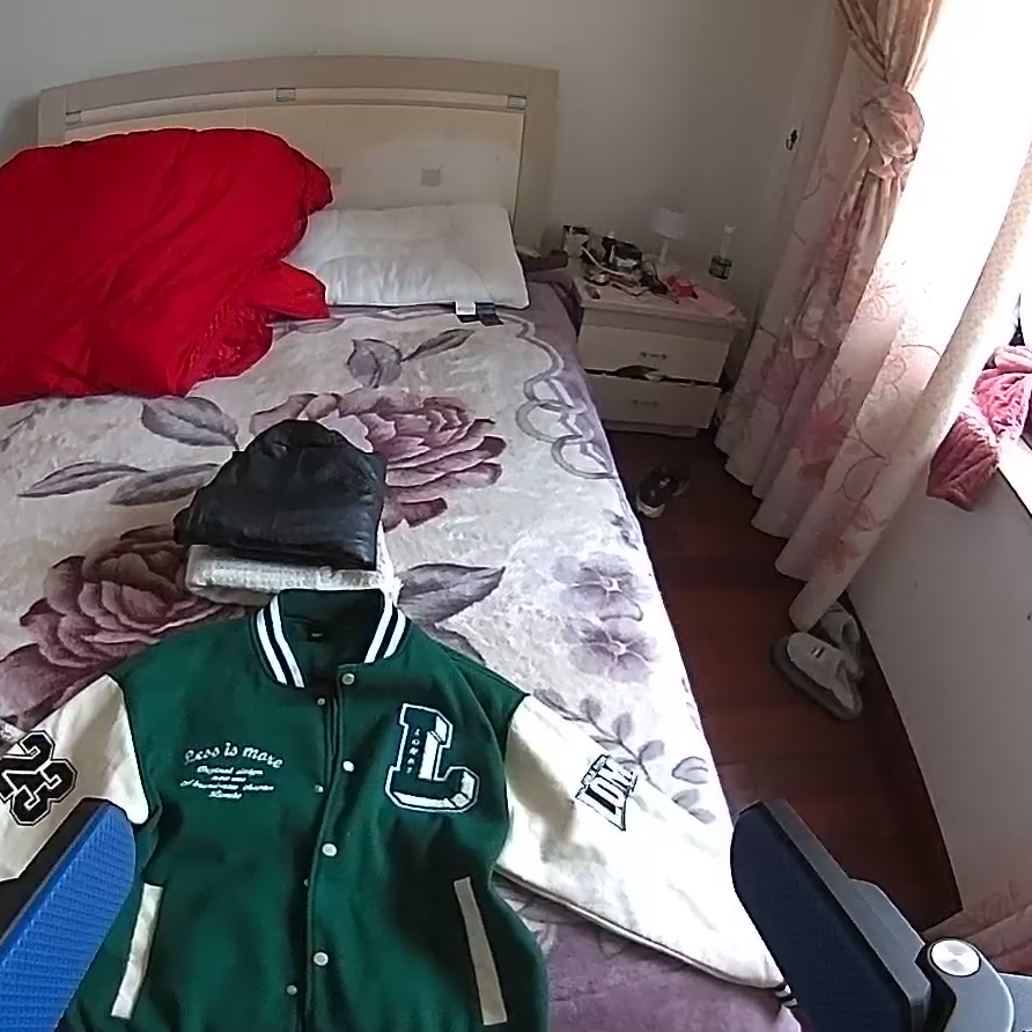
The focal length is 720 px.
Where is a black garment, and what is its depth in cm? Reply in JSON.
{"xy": [300, 495], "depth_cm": 93.3}
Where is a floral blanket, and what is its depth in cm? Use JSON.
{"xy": [17, 562], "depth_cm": 99.1}
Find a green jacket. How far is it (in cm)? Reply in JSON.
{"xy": [325, 782], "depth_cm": 78.3}
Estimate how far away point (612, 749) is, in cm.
85.3
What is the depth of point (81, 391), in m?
1.259
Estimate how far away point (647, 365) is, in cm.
177.0
